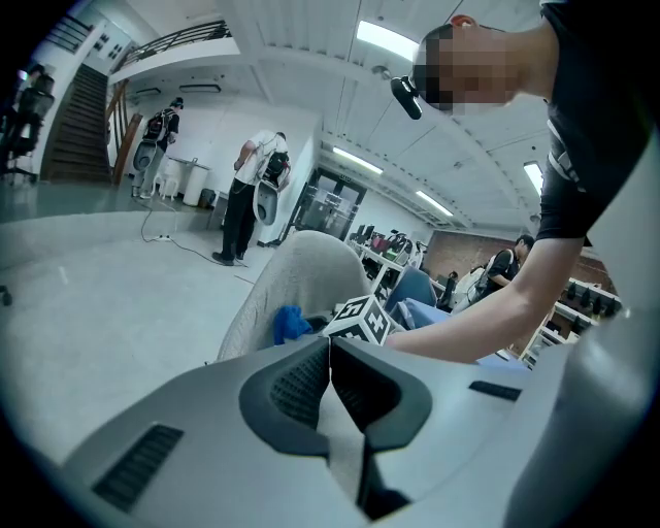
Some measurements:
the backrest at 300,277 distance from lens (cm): 35
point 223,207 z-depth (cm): 257
